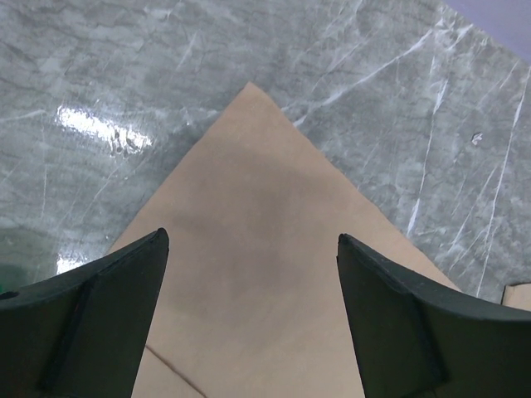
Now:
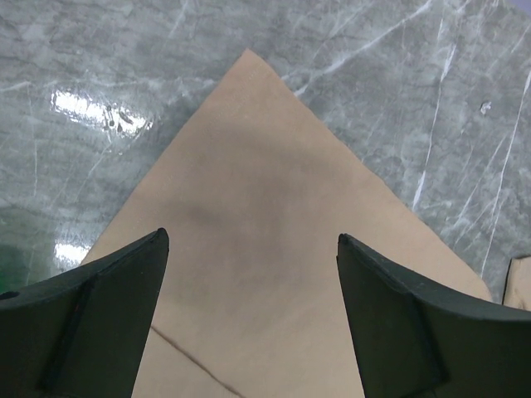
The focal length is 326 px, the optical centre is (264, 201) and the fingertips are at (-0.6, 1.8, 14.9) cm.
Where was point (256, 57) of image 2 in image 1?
[257, 89]
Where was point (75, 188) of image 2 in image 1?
[80, 211]
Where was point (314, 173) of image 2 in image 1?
[311, 198]
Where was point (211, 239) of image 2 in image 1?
[211, 260]
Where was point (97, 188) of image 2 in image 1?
[102, 211]
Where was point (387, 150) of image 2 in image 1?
[382, 178]
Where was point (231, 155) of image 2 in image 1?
[231, 181]
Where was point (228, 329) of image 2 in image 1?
[225, 351]
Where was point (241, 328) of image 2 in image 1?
[238, 350]
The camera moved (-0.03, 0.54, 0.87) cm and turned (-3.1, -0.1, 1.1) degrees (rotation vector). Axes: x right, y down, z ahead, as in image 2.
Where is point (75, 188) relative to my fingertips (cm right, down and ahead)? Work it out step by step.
Same point in image 1: (80, 211)
Lens distortion: small
With the camera's turn undone = (80, 211) rotated by (3.1, 0.1, -1.1) degrees = (81, 197)
Disparity in y = 197 − 188 = 9 px, too small to triangulate
Estimated depth ≈ 21.0 cm
Right of the camera = (x − centre x) × depth / focal length = (75 − 264) × 21.0 / 326 = -12.2 cm
Down from the camera = (y − centre y) × depth / focal length = (188 − 201) × 21.0 / 326 = -0.8 cm
From the fingertips = (right, down, depth) − fingertips = (-12.2, -0.8, 21.0) − (-0.6, 1.8, 14.9) = (-11.6, -2.6, 6.1) cm
Between the fingers? no
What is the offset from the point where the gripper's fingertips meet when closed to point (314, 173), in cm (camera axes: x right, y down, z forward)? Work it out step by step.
Same point in image 1: (311, 198)
Lens distortion: small
With the camera's turn undone = (311, 198) rotated by (3.1, 0.1, -1.1) degrees = (311, 179)
Disparity in y = 179 − 173 = 6 px, too small to triangulate
Estimated depth ≈ 25.8 cm
Right of the camera = (x − centre x) × depth / focal length = (314 − 264) × 25.8 / 326 = 4.0 cm
Down from the camera = (y − centre y) × depth / focal length = (173 − 201) × 25.8 / 326 = -2.2 cm
From the fingertips = (right, down, depth) − fingertips = (4.0, -2.2, 25.8) − (-0.6, 1.8, 14.9) = (4.6, -4.0, 10.9) cm
Between the fingers? no
